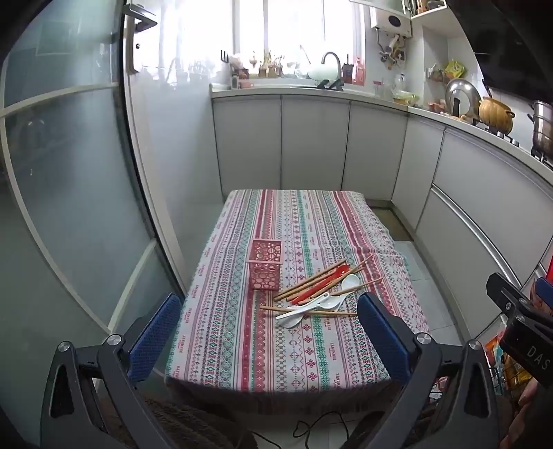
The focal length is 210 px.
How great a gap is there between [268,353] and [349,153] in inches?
47.89

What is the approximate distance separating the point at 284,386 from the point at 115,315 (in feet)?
1.109

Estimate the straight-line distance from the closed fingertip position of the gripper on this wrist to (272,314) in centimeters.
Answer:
35.5

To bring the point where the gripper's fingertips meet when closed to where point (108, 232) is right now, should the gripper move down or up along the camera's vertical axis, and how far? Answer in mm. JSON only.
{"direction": "up", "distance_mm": 37}

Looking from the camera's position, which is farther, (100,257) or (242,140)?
(242,140)

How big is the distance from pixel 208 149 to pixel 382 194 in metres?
1.203

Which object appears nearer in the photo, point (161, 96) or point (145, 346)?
point (145, 346)

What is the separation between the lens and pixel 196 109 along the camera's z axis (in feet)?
2.859

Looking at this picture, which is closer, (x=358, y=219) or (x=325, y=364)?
(x=325, y=364)

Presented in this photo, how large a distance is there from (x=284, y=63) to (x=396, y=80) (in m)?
0.941

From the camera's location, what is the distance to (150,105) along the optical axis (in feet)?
1.684

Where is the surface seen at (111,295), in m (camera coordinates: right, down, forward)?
(-0.290, 0.113, 0.294)

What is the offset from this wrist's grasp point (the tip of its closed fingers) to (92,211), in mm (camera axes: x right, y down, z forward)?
(-291, -71, 125)

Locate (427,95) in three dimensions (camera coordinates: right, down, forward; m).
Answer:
(1.209, -1.063, 1.028)

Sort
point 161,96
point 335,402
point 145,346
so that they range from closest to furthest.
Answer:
point 145,346 → point 335,402 → point 161,96

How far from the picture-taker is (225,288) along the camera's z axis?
1.670 feet

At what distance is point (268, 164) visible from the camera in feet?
4.228

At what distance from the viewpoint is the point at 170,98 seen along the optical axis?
0.625 meters

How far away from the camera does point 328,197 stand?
88.8 cm

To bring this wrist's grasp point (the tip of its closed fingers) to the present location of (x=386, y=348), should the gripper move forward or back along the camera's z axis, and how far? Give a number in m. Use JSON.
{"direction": "back", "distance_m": 0.057}

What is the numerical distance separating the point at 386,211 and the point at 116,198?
1.589 m

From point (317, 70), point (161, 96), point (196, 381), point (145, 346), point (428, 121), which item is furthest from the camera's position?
point (317, 70)

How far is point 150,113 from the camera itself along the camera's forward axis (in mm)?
528

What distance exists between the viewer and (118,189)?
327mm

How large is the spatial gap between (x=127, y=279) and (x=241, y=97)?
1115 mm

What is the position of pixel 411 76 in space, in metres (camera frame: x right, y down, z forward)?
(1.159, -1.290, 1.088)

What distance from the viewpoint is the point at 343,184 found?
4.385 feet
